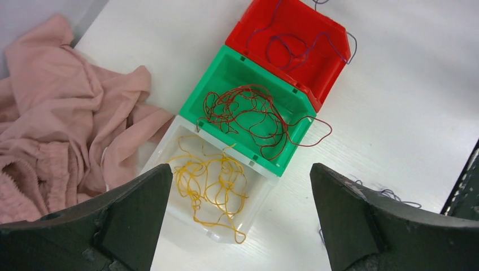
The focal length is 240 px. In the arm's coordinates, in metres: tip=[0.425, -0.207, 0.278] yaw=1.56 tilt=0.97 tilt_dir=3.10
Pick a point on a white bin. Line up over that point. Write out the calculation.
White bin: at (182, 203)
Where the gripper would land: (236, 161)
Gap right in the picture ≈ -0.081 m
Gap up in the picture ≈ -0.061 m
Picture right, in the arm's axes = (cos(yaw), sin(yaw)) = (cos(1.56), sin(1.56)) = (0.011, 1.000)
Picture up, in the arm's axes = (-sin(yaw), cos(yaw)) = (-1.000, 0.011)
Move = gap right × picture right + gap up × picture up = -0.081 × (0.011, 1.000) + (-0.061) × (-1.000, 0.011) = (0.060, -0.082) m
New position = tip + move = (0.425, -0.207) + (0.060, -0.082) = (0.485, -0.289) m
Length of the move = √(0.060² + (-0.082)²) = 0.102 m
Lined up before moving (within 0.02 m)? 0.102 ≥ 0.02, so no
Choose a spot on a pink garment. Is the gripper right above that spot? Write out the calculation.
Pink garment: at (78, 119)
Where the gripper would land: (236, 161)
Gap right in the picture ≈ -0.230 m
Gap up in the picture ≈ 0.063 m
Picture right, in the arm's axes = (cos(yaw), sin(yaw)) = (cos(1.56), sin(1.56)) = (0.011, 1.000)
Picture up, in the arm's axes = (-sin(yaw), cos(yaw)) = (-1.000, 0.011)
Move = gap right × picture right + gap up × picture up = -0.230 × (0.011, 1.000) + 0.063 × (-1.000, 0.011) = (-0.066, -0.229) m
New position = tip + move = (0.425, -0.207) + (-0.066, -0.229) = (0.359, -0.436) m
Length of the move = √((-0.066)² + (-0.229)²) = 0.238 m
Lined up (within 0.02 m)? 0.238 ≥ 0.02, so no
